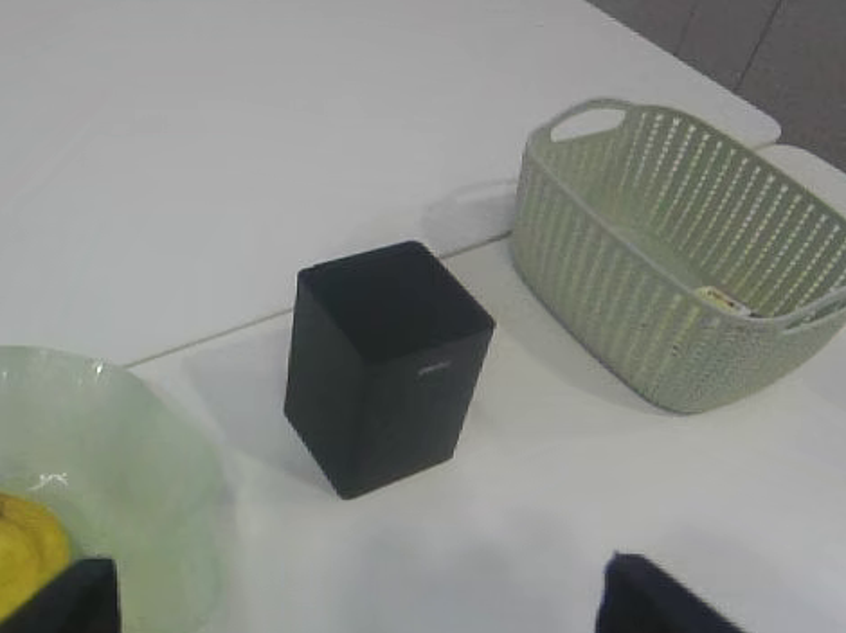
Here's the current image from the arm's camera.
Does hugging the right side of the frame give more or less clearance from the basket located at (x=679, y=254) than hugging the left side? less
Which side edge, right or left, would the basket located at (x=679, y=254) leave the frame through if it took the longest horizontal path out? left
